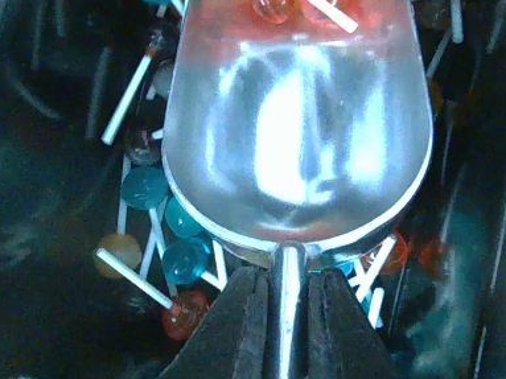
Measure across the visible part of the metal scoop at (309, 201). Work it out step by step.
Physical size ≈ 4.5 cm
Edges: (174, 191), (402, 208)
Size in the image = √((402 - 174)² + (208 - 191)²) = 229 px
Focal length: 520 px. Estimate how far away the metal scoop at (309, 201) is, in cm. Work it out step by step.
Depth = focal length · physical size / size in the image = 520 · 4.5 / 229 = 10.2 cm
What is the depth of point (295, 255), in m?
0.087
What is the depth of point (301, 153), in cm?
10.8
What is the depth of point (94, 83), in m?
0.139
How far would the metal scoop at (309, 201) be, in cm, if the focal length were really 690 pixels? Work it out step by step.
Depth = focal length · physical size / size in the image = 690 · 4.5 / 229 = 13.6 cm
